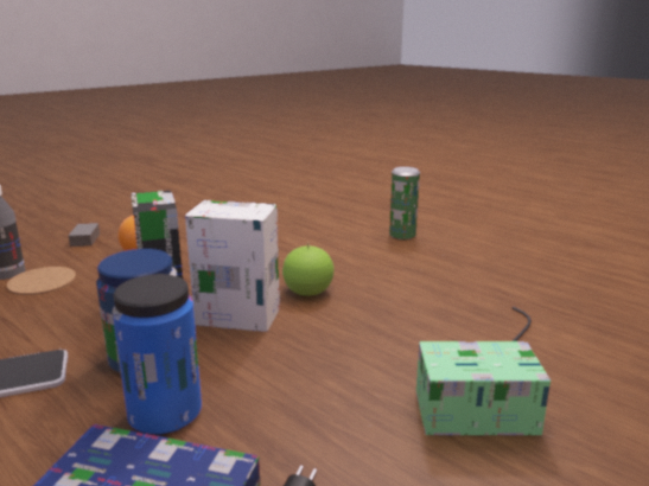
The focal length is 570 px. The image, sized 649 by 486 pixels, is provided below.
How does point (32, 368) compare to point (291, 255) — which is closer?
point (32, 368)

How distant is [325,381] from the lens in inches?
26.24

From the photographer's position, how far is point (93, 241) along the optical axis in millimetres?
1071

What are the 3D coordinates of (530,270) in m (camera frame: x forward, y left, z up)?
(0.957, -0.351, -0.047)

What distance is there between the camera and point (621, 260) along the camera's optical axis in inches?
39.37

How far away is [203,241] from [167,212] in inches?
2.91

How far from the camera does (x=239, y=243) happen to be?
730mm

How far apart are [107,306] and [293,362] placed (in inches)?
8.96

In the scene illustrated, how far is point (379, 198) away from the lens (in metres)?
1.35

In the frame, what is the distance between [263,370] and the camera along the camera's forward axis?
0.69m

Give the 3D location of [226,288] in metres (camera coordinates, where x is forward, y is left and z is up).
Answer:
(0.758, 0.131, -0.061)

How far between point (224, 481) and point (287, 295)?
1.343 ft

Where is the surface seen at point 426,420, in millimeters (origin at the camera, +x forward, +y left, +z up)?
(574, -103, -179)

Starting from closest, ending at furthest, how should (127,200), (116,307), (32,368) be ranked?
(116,307), (32,368), (127,200)

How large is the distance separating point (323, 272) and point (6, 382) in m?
0.42

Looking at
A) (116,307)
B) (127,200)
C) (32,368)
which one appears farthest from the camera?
(127,200)

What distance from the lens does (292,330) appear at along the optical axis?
0.78 meters

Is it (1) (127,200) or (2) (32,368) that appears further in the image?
(1) (127,200)

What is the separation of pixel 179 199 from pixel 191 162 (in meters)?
0.37

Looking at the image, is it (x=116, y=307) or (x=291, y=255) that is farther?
(x=291, y=255)

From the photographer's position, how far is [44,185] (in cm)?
144.7

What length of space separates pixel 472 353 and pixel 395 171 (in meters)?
0.52

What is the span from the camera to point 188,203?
1.31 meters
